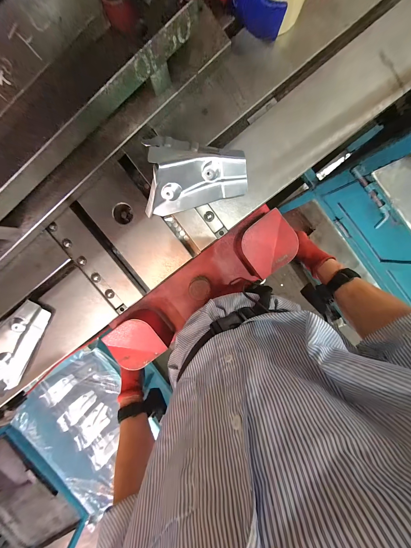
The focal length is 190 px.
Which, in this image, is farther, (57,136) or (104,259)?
(104,259)

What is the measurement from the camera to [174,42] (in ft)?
1.023

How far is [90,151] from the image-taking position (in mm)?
385

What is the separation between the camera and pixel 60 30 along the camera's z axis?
0.250m

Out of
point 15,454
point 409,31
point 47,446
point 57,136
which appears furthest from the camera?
point 15,454

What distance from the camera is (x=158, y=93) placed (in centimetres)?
36.8

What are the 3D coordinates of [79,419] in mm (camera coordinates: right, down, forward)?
(-791, 916, 1223)

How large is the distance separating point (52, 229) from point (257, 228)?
47.3cm

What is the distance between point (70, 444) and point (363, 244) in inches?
76.78

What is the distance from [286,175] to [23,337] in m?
0.715

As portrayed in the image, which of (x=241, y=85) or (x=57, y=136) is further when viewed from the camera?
(x=241, y=85)

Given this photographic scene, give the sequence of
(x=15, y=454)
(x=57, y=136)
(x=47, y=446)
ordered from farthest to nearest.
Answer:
(x=15, y=454), (x=47, y=446), (x=57, y=136)

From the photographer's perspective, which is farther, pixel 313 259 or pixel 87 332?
pixel 87 332

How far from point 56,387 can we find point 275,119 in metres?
1.723

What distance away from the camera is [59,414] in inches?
48.74

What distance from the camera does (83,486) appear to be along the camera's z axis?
4.066 ft

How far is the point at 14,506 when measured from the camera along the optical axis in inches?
63.67

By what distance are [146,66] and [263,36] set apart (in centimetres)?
25.8

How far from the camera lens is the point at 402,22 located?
0.364 m

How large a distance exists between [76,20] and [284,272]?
129.6 cm

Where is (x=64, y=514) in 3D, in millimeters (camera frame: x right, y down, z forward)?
(-1179, 2008, 1622)

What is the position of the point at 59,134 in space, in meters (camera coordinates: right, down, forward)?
(-0.234, -0.224, 0.312)

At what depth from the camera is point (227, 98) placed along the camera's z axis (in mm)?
400
